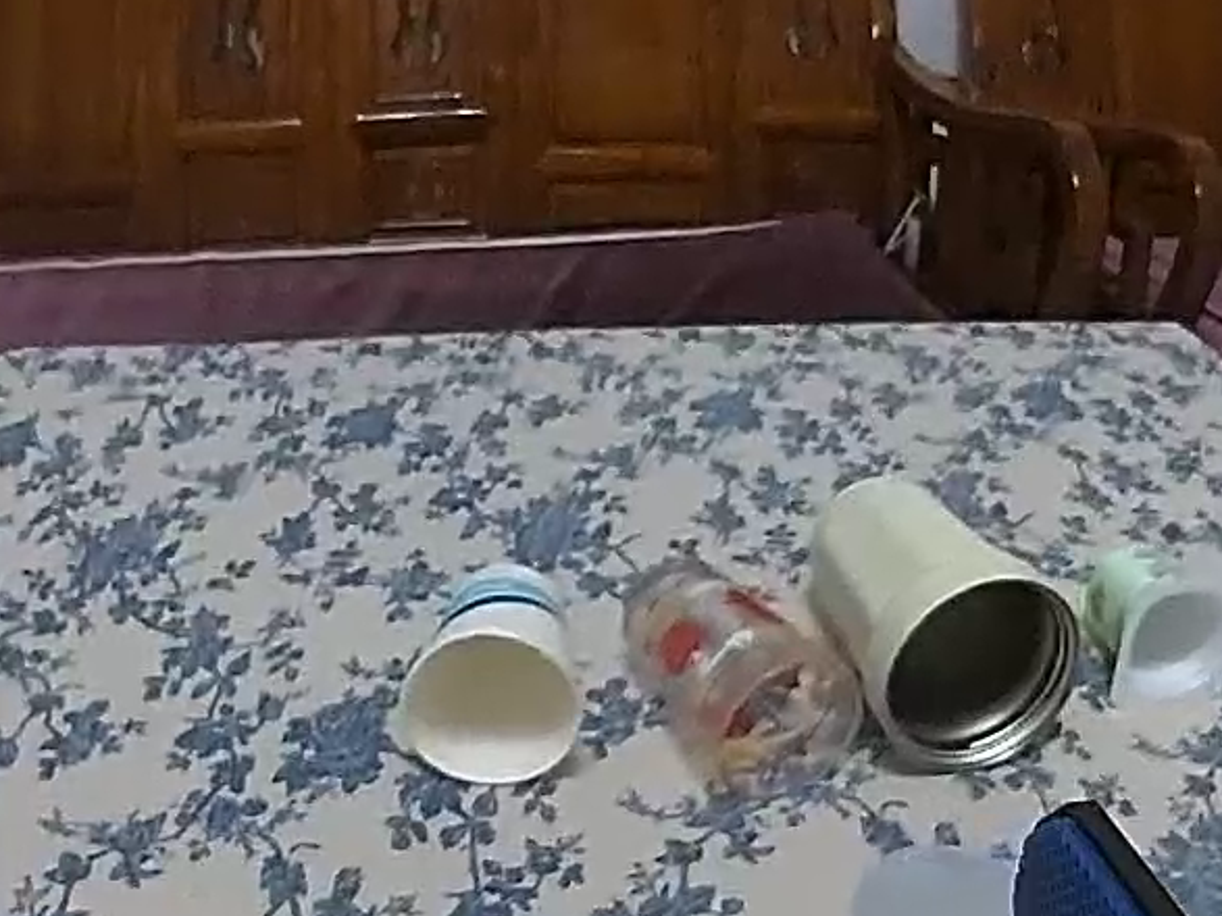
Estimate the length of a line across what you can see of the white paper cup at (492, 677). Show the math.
Actual span ≈ 7.0 cm
Edge pixels: (432, 638), (578, 734)
Span in pixels = √((578 − 432)² + (734 − 638)²) = 175 px
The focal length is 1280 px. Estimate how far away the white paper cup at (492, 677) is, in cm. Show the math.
Distance from the camera = focal length × actual span ÷ span in pixels = 1280 × 7.0 ÷ 175 = 51.2 cm
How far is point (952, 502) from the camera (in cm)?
70.8
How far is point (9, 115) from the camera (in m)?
1.498
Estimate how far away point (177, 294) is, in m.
1.359
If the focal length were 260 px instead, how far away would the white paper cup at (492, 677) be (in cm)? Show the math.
Distance from the camera = focal length × actual span ÷ span in pixels = 260 × 7.0 ÷ 175 = 10.4 cm
